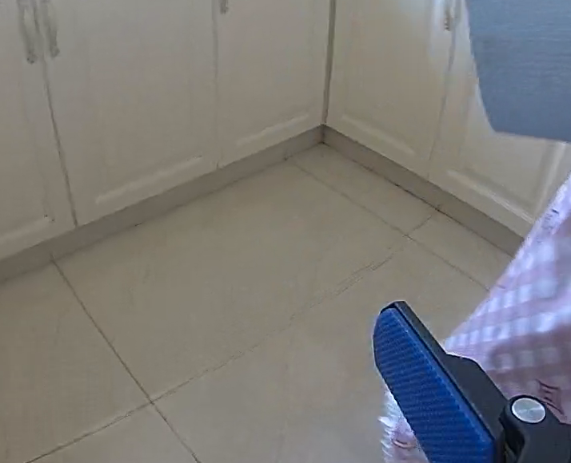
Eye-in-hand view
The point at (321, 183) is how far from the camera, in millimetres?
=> 1460 millimetres
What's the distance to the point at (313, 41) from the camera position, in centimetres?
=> 133.8 centimetres
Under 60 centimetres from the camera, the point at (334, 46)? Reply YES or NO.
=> NO
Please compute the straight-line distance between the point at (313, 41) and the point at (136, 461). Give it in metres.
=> 1.151 metres
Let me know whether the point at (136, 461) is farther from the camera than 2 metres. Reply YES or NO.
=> NO
